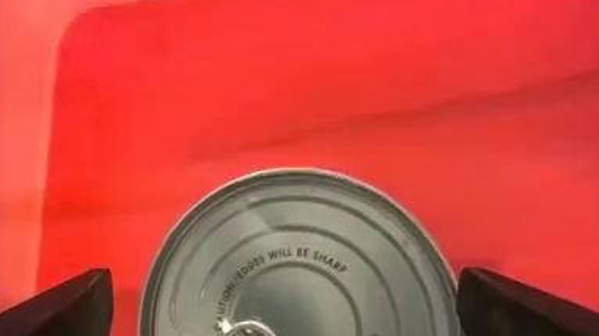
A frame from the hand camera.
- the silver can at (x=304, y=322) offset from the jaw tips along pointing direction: 0.9 cm
